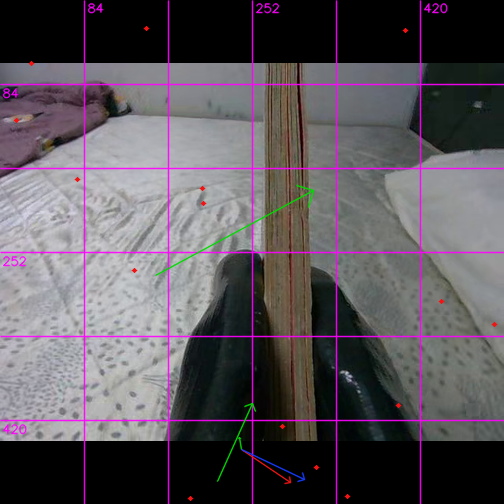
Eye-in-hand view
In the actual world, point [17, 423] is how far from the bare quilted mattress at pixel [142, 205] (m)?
approx 0.450 meters
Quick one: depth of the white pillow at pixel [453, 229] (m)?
Looks like 0.475 meters.
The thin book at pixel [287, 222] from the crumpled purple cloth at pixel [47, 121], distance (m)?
That's roughly 1.333 meters.
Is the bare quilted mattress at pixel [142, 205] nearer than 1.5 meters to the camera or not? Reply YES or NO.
YES
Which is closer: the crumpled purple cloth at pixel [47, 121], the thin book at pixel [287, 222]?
The thin book is closer.
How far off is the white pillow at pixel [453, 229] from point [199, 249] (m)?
roughly 0.393 meters
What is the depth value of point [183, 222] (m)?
0.608 meters, roughly.
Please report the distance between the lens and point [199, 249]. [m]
0.532 meters from the camera.
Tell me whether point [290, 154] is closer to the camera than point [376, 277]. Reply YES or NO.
YES
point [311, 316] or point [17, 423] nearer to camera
Looks like point [311, 316].
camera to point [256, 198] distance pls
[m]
That's 0.706 meters.
